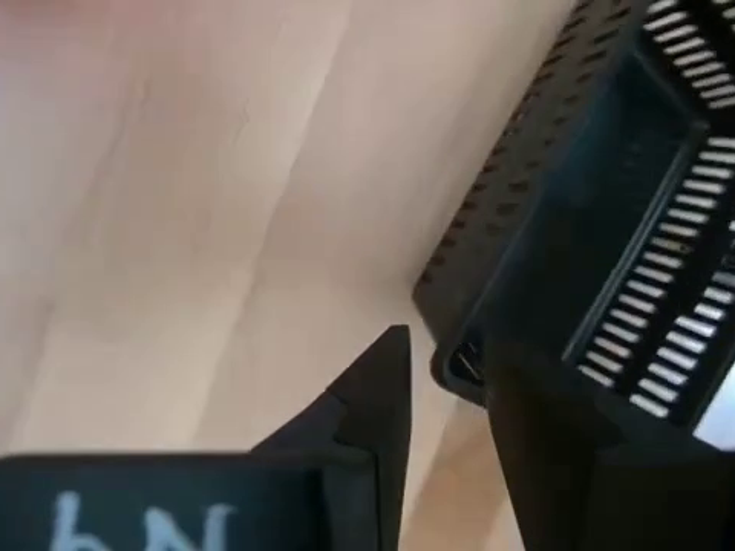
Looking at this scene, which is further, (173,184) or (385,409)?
(173,184)

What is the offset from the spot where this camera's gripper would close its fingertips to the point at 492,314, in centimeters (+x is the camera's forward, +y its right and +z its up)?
(8.1, 3.1, 0.4)

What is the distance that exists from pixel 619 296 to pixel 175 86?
0.183 meters

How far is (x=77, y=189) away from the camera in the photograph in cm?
13.6

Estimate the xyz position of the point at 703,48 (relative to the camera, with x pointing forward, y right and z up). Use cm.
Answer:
(17.5, 12.5, 8.4)

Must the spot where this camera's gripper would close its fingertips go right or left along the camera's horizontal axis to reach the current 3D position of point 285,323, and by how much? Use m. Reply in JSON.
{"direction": "left", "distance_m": 0.044}

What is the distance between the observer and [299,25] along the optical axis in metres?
0.145

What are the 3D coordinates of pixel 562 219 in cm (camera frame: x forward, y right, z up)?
(19.0, 7.7, 2.2)

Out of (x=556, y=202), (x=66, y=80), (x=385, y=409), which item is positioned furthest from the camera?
(x=556, y=202)

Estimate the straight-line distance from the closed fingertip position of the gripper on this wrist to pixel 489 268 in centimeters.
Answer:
4.3

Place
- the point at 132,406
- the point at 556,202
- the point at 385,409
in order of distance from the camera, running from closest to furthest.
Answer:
the point at 385,409 → the point at 132,406 → the point at 556,202

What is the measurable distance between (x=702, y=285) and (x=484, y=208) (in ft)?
0.312

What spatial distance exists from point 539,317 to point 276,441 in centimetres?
15.8

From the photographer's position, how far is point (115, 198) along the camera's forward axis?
139mm

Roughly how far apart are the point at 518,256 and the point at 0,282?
16.3 cm

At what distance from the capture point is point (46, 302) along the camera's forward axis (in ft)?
0.457

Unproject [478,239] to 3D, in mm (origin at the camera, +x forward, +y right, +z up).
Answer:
(155, 35, 11)

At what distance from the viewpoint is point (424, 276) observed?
0.176 meters

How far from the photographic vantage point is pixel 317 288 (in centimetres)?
16.6

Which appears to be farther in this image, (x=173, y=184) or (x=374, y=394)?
(x=173, y=184)

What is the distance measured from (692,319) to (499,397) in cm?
13.3

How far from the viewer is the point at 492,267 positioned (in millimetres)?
141

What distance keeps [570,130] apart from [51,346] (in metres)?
0.158

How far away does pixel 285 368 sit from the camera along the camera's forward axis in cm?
16.8

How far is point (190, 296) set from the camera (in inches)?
5.99

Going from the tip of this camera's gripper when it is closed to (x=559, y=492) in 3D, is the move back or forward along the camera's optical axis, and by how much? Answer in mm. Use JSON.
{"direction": "back", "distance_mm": 42}

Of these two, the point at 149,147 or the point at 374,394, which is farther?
the point at 149,147
